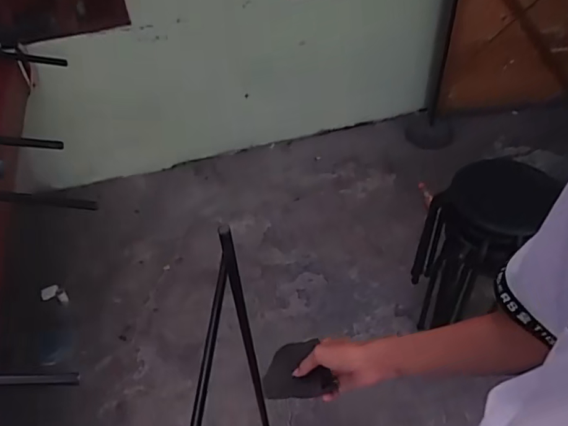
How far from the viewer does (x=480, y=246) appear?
4.337 ft

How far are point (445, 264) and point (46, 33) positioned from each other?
5.443 ft

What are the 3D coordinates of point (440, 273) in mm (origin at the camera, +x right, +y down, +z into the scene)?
(536, 207, 1658)

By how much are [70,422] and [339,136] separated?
196.7 centimetres

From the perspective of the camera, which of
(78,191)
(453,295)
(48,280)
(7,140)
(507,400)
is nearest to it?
(507,400)

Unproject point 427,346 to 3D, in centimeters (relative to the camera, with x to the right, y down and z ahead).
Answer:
(18.0, 16.7, 60.7)

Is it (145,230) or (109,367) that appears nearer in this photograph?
(109,367)

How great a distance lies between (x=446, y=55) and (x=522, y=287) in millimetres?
2400

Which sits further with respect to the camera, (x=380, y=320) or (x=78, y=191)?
(x=78, y=191)

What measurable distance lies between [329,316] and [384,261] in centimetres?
37.3

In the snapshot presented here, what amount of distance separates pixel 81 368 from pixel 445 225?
1.321 metres

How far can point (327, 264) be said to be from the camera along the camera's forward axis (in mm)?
2011

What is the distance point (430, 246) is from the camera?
169.2 cm

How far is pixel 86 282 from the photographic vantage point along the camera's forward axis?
1.917 m

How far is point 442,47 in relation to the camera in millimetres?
2606

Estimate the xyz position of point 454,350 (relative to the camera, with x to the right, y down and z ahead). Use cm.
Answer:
(20.7, 16.7, 58.9)

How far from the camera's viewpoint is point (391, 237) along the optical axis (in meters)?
2.142

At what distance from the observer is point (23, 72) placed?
1.790 m

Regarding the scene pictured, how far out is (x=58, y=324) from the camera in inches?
72.76

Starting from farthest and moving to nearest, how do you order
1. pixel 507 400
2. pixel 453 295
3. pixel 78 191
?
pixel 78 191 > pixel 453 295 > pixel 507 400

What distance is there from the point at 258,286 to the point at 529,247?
1556 millimetres

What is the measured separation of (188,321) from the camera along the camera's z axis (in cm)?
185.4

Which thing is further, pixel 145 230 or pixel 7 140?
pixel 145 230
